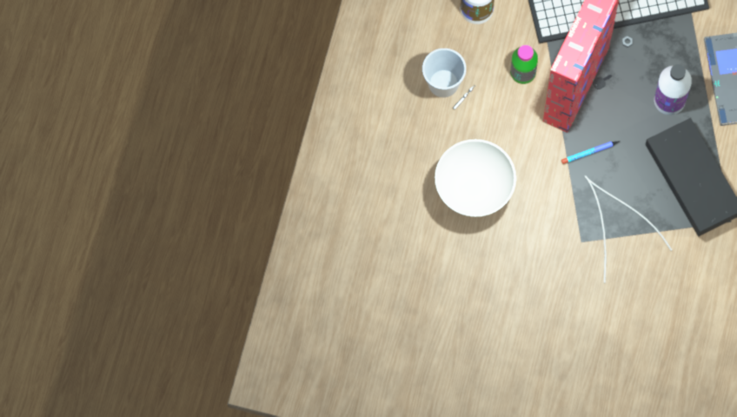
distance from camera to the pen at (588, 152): 5.00 m
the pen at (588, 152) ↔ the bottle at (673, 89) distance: 0.22 m
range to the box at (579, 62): 4.75 m
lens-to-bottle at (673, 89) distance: 4.91 m
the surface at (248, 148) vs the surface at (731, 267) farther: the surface at (248, 148)
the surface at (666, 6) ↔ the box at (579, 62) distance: 0.42 m
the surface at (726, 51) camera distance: 5.06 m
